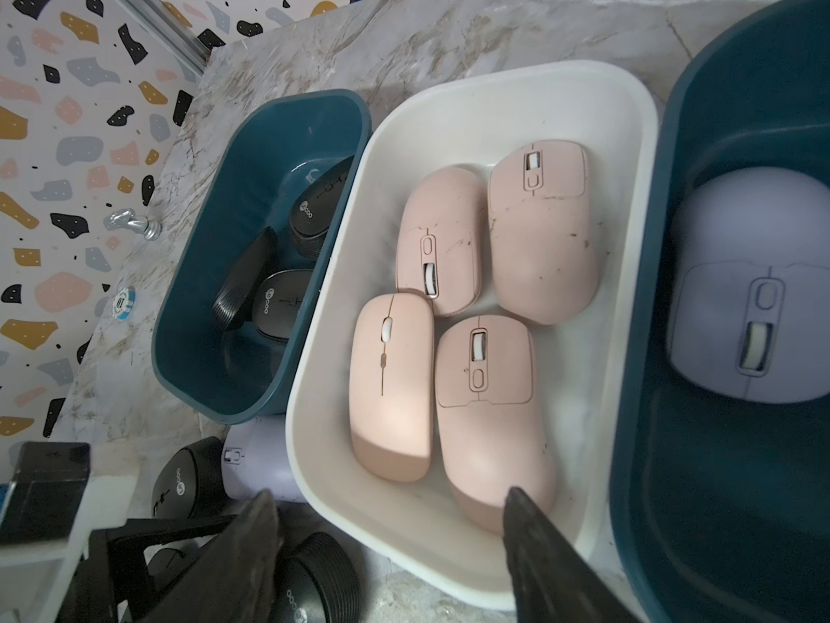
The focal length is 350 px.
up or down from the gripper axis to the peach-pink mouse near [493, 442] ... down
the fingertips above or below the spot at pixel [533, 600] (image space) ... above
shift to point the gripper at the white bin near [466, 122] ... right by 0.048 m, then up by 0.089 m
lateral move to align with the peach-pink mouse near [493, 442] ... right by 0.051 m
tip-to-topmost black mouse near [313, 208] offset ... left by 0.067 m, then up by 0.028 m, then forward by 0.234 m
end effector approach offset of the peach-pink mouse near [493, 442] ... 0.067 m
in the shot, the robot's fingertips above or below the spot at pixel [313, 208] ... below
